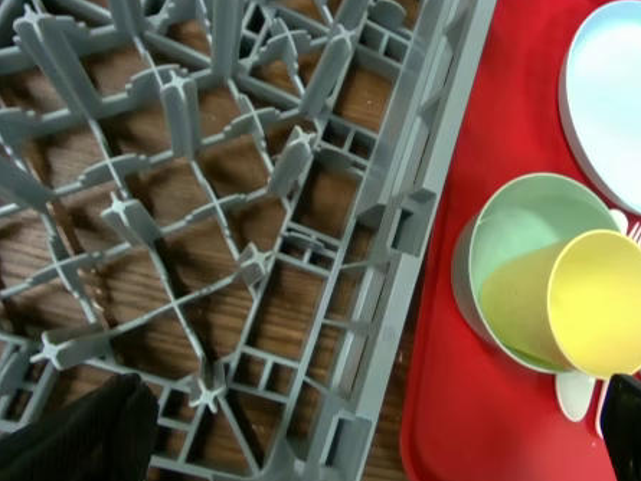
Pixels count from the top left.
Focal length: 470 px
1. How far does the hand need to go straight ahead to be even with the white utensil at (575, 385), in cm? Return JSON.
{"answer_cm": 16.6}
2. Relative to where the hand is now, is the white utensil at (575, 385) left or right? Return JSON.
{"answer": "right"}
